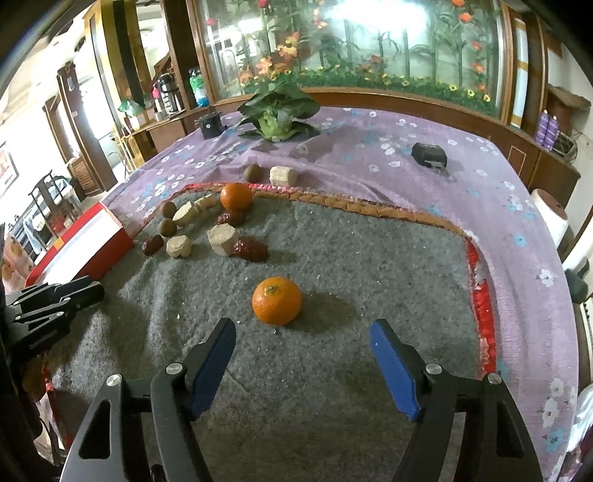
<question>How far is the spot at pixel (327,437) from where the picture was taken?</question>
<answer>approx. 106 mm</answer>
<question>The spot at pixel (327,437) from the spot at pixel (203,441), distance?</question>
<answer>approx. 81 mm</answer>
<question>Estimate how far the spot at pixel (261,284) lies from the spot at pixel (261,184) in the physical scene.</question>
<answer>approx. 167 mm</answer>
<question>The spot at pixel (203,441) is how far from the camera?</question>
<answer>approx. 107 mm</answer>
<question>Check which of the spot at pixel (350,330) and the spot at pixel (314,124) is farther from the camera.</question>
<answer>the spot at pixel (314,124)</answer>
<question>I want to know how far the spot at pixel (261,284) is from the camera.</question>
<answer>approx. 154 mm</answer>
